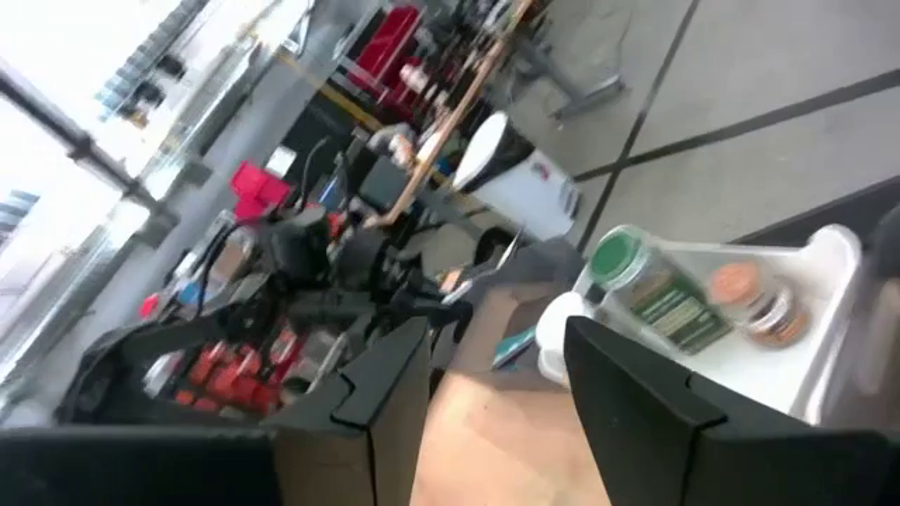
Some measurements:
Q: Determine the left-right offset of the jar near [757, 301] from the fingertips. Give it in cm. Digits only. Count left as positive.
A: -17.7
Q: Along the tool's pointing axis, how far past the tip is the jar near [757, 301]? Give it in cm. Digits only.
A: 15.5
